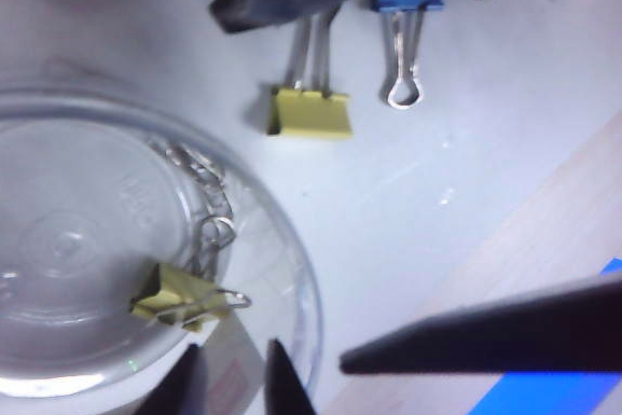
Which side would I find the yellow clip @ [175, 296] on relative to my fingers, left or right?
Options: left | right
left
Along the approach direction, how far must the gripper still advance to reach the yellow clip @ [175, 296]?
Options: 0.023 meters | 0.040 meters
0.040 meters
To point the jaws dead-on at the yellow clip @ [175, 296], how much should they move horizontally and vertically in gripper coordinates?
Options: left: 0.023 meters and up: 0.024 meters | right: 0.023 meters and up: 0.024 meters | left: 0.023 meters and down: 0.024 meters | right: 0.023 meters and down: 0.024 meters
left: 0.023 meters and down: 0.024 meters
